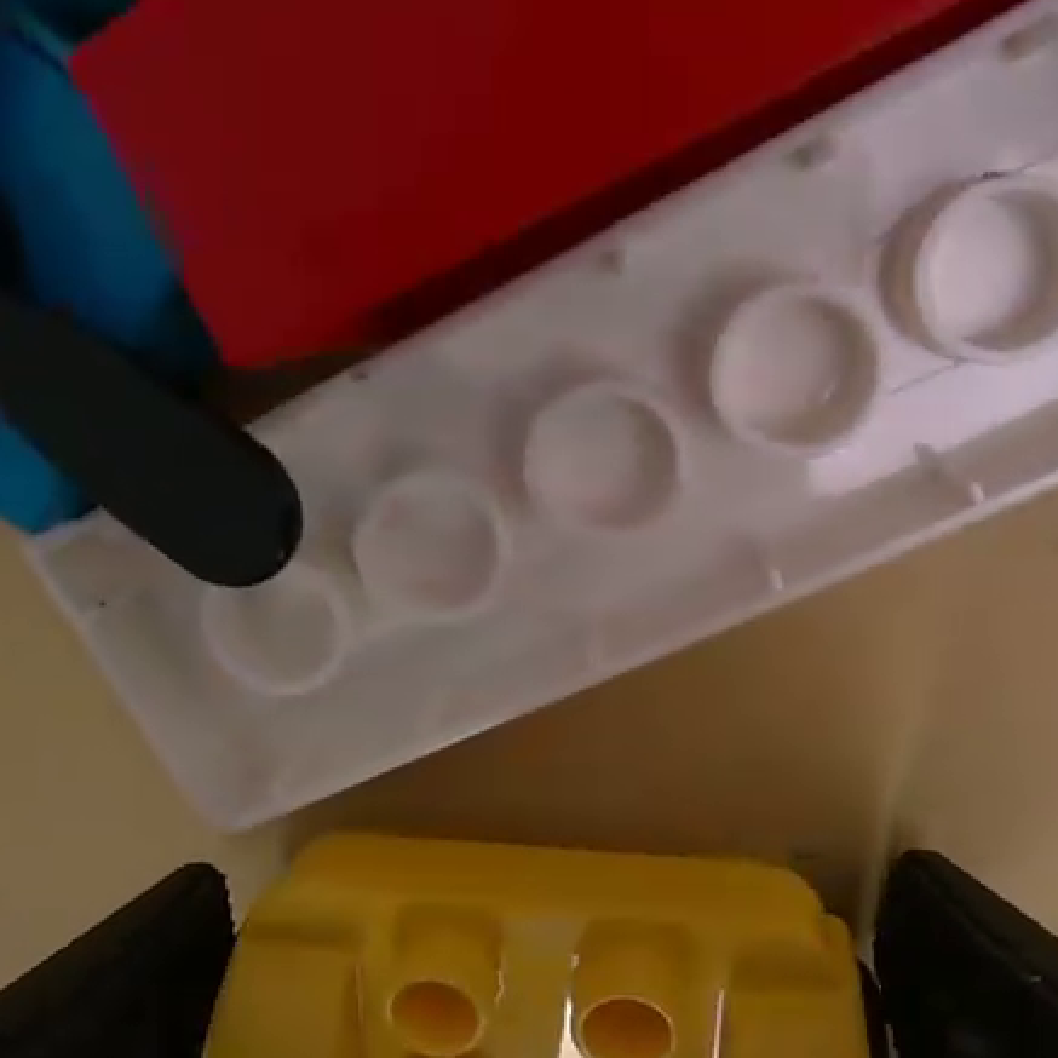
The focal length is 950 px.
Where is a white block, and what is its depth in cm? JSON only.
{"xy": [654, 441], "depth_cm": 7.4}
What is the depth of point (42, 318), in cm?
6.3
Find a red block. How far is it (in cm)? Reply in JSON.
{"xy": [485, 122], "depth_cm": 5.1}
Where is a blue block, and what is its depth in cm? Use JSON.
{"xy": [49, 173], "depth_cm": 6.6}
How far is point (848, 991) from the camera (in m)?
0.08
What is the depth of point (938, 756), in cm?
9.3
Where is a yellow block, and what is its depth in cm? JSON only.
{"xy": [531, 1022], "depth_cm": 8.1}
